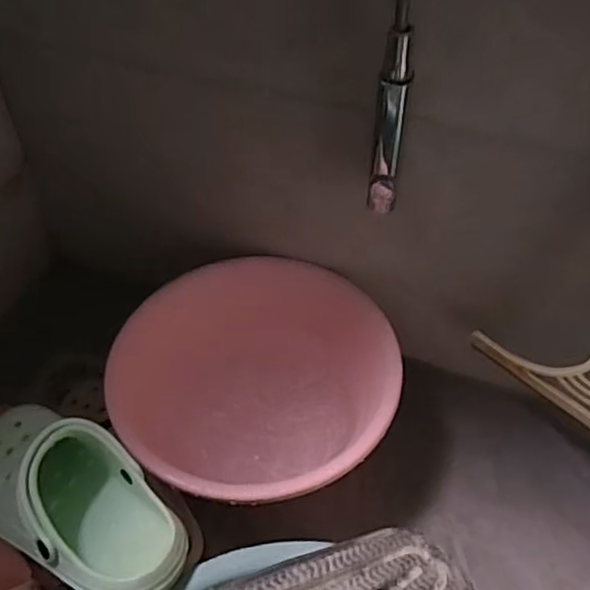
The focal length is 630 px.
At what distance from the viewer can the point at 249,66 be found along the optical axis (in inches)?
24.03

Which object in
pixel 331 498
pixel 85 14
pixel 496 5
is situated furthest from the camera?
pixel 331 498

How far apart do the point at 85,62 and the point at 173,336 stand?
31.4 cm

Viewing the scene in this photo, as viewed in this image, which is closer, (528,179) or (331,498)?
(528,179)

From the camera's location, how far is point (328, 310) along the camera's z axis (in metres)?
0.79

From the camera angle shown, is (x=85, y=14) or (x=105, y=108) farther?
(x=105, y=108)

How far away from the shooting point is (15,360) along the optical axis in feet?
2.76

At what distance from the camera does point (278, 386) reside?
2.448ft

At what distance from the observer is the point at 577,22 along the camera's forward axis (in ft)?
1.58

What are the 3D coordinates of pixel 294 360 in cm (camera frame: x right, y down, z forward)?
(-0.1, 8.0, 76.5)

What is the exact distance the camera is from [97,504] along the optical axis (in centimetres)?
53.6

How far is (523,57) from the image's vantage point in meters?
0.52

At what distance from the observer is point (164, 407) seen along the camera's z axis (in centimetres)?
68.6

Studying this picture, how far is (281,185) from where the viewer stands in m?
0.71

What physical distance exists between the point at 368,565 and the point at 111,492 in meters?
0.23

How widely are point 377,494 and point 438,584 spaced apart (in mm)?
252

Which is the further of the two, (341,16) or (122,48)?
(122,48)

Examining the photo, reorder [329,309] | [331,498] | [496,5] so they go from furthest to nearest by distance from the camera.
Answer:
1. [329,309]
2. [331,498]
3. [496,5]

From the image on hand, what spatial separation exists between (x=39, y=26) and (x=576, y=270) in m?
0.60

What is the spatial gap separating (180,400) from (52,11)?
1.398 ft

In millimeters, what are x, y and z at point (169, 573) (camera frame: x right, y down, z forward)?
(-94, 207, 470)

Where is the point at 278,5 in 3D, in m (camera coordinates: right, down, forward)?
(-0.015, -0.261, 0.569)

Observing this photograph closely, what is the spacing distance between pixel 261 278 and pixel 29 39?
1.217ft
